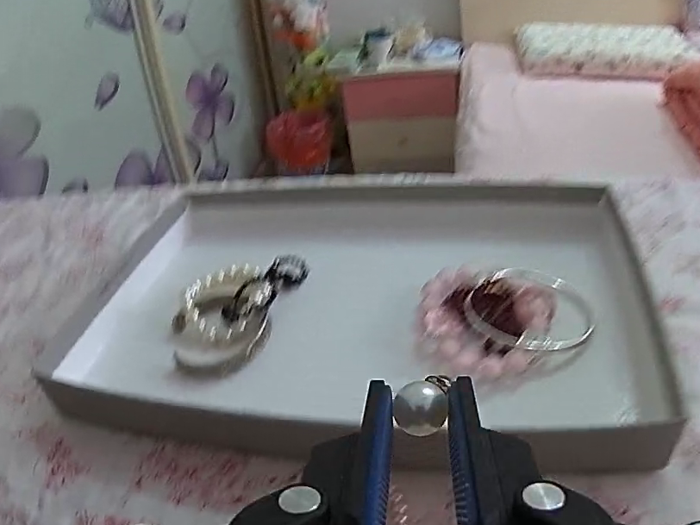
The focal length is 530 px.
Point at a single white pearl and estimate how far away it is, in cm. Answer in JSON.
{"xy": [420, 408], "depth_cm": 12.8}
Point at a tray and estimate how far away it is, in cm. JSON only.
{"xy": [215, 428], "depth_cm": 22.0}
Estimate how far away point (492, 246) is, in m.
0.357
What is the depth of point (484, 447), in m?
0.091
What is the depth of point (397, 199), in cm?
38.1
